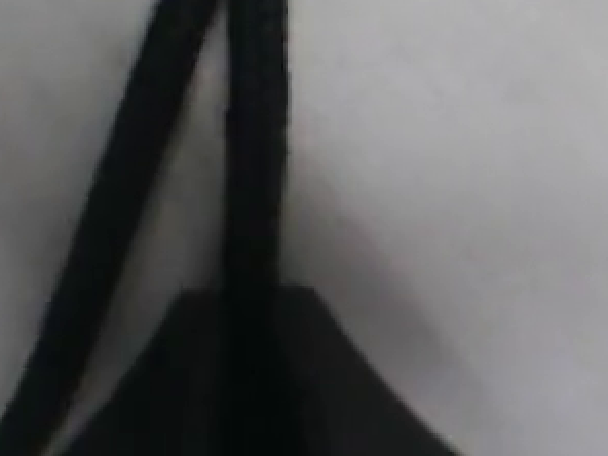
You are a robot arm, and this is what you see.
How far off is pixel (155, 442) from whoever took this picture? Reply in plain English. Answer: The depth of pixel (155, 442) is 82 mm.
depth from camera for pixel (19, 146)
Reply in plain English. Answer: From the viewpoint of this photo, pixel (19, 146) is 117 mm away.
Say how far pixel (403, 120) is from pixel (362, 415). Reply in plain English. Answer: A straight line from pixel (403, 120) to pixel (362, 415) would be 45 mm long.
